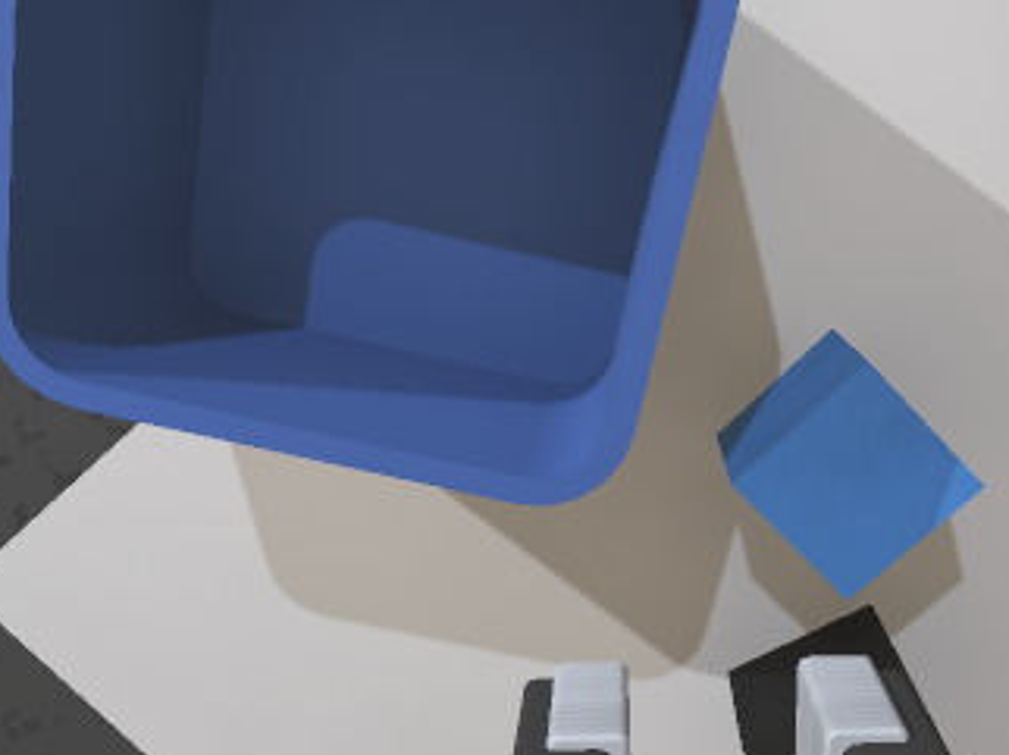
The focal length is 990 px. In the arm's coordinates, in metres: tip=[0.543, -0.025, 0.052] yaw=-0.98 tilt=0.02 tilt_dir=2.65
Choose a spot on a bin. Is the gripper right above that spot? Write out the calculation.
Bin: at (336, 108)
Spot straight below the gripper: (668, 421)
Gap right in the image ≈ -0.076 m
Gap up in the image ≈ 0.079 m
Image right, in the arm's axes = (cos(yaw), sin(yaw)) = (cos(-0.98), sin(-0.98)) = (0.557, -0.830)
Image up, in the arm's axes = (-sin(yaw), cos(yaw)) = (0.830, 0.557)
Move = gap right · image right + gap up · image up = -0.076 · (0.557, -0.830) + 0.079 · (0.830, 0.557) = (0.023, 0.107) m
New position = tip + move = (0.543, -0.025) + (0.023, 0.107) = (0.566, 0.082) m
Length of the move = √(0.023² + 0.107²) = 0.109 m
Lined up (within 0.02 m)? 0.109 ≥ 0.02, so no
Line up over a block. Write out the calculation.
Block: at (844, 465)
Spot straight below the gripper: (668, 421)
Gap right in the image ≈ 0.037 m
Gap up in the image ≈ 0.000 m
Image right, in the arm's axes = (cos(yaw), sin(yaw)) = (cos(-0.98), sin(-0.98)) = (0.557, -0.830)
Image up, in the arm's axes = (-sin(yaw), cos(yaw)) = (0.830, 0.557)
Move = gap right · image right + gap up · image up = 0.037 · (0.557, -0.830) + 0.000 · (0.830, 0.557) = (0.021, -0.031) m
New position = tip + move = (0.543, -0.025) + (0.021, -0.031) = (0.564, -0.056) m
Length of the move = √(0.021² + (-0.031)²) = 0.037 m
Lined up to begin with (within 0.02 m)? 0.037 ≥ 0.02, so no
